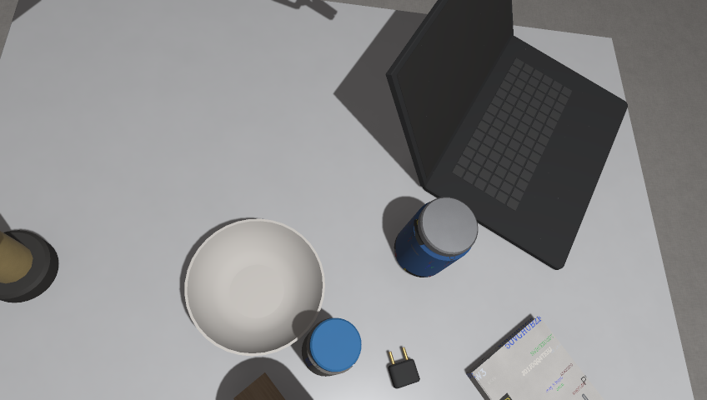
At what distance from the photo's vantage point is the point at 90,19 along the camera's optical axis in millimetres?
747

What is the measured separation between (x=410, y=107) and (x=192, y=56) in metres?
0.361

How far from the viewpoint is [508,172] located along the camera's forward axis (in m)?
0.761

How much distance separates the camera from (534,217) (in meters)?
0.741

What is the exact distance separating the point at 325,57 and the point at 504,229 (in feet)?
1.283

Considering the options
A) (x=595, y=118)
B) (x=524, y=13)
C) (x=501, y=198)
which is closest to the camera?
(x=501, y=198)

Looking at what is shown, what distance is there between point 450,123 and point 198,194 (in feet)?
1.254

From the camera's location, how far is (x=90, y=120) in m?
0.689

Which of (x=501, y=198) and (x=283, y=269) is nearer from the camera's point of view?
(x=283, y=269)

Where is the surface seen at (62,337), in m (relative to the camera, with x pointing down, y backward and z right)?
(0.164, -0.586, -0.348)

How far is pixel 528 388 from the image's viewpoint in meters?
0.638

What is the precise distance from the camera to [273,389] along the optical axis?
565 mm

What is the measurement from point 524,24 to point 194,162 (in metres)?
1.733

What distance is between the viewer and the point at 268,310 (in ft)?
2.081

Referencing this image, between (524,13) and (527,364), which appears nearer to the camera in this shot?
(527,364)

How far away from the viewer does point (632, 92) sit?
1970 mm

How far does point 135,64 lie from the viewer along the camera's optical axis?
732 millimetres

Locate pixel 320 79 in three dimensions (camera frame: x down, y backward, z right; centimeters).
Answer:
(-19.1, -77.8, -5.2)

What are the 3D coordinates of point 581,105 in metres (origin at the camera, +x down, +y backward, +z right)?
(-0.161, -0.835, 0.388)

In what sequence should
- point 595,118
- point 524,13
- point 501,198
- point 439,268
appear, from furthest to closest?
point 524,13 → point 595,118 → point 501,198 → point 439,268

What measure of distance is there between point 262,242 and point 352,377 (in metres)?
0.209

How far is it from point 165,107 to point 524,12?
1756 mm

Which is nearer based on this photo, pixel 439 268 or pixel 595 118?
pixel 439 268
